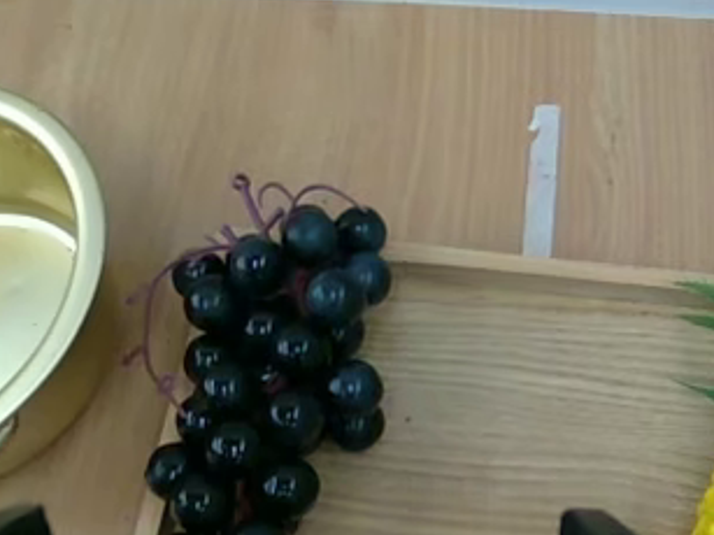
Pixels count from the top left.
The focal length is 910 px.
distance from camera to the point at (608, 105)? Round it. Approximately 41 cm
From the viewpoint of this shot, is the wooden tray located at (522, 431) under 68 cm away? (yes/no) Yes
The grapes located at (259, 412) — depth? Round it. Approximately 31 cm
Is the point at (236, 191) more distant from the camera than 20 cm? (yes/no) Yes
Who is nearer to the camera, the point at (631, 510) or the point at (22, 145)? The point at (631, 510)
